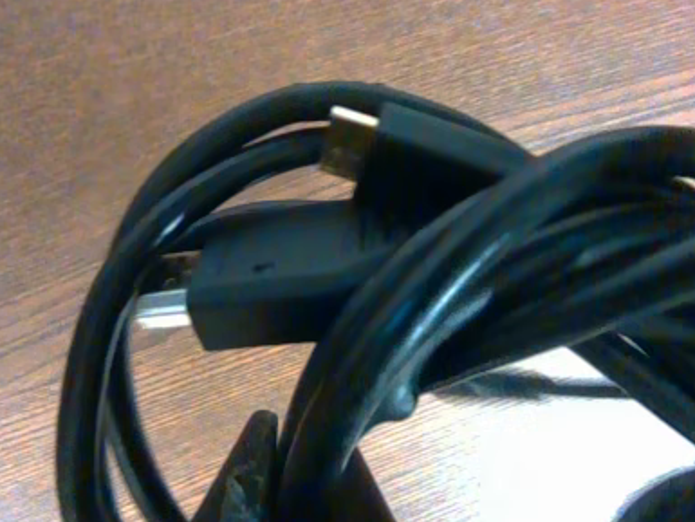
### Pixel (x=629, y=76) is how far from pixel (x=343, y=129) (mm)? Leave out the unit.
238

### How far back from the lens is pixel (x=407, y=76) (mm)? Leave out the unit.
249

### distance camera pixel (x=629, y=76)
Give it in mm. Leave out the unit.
275

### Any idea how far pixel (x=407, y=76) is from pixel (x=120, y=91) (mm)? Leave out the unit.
118

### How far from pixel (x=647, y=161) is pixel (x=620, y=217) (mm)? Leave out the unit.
8

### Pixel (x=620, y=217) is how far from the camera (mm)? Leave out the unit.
74

